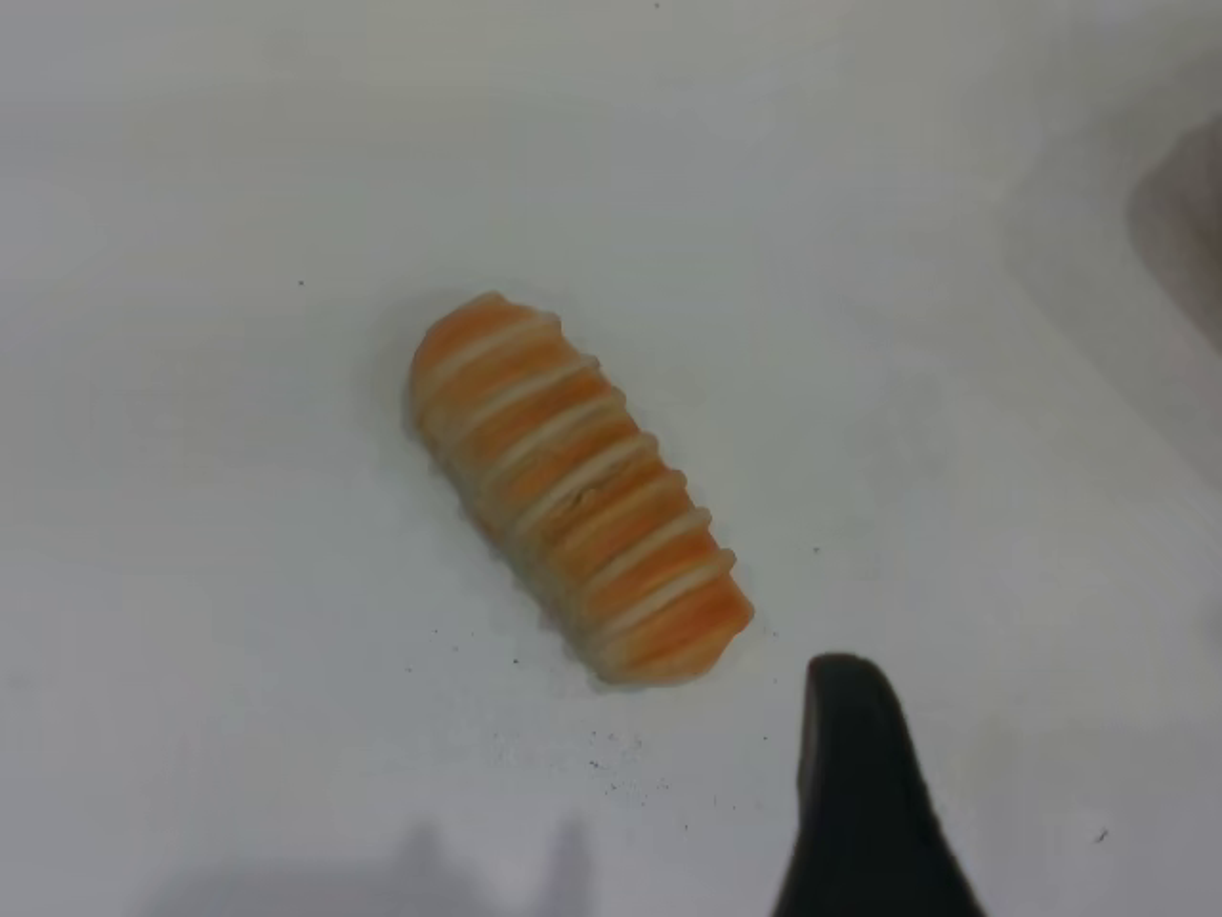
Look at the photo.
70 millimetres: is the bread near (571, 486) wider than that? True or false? false
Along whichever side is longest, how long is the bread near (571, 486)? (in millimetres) roughly 118 millimetres
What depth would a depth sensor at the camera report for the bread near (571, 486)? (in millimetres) roughly 306 millimetres
